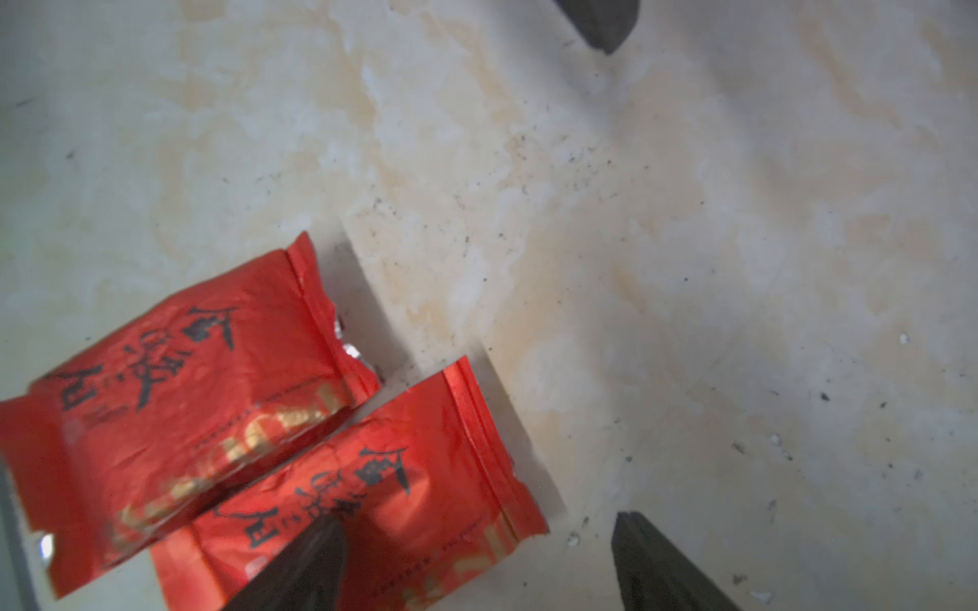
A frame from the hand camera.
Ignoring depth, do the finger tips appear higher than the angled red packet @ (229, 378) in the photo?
No.
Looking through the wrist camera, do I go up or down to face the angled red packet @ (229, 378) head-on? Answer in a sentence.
Aiming the end effector at the angled red packet @ (229, 378) requires, in the camera image, a move up.
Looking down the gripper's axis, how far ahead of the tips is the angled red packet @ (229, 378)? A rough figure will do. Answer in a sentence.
Depth-wise, along the approach, the angled red packet @ (229, 378) lies in front of the fingers by 13 millimetres.
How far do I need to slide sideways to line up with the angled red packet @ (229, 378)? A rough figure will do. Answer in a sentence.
The lateral move that lines the hand up with the angled red packet @ (229, 378) is 69 millimetres left.
